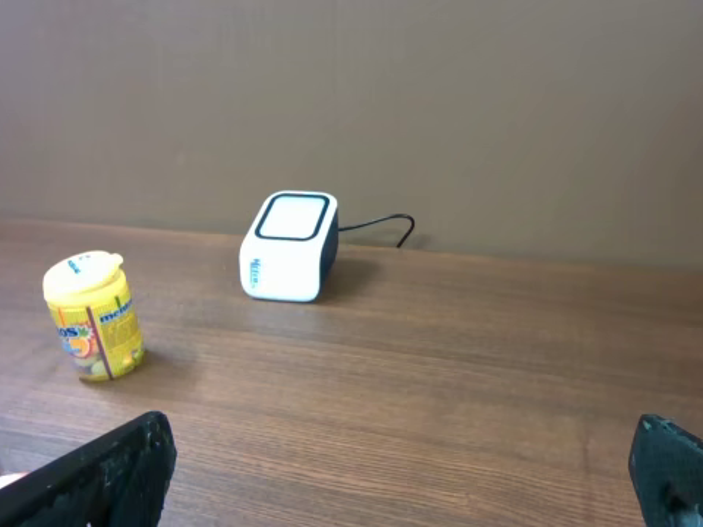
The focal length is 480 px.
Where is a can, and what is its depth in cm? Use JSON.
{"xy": [87, 290], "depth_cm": 36.2}
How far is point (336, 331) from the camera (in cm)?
46.9
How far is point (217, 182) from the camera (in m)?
0.683
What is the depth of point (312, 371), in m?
0.413
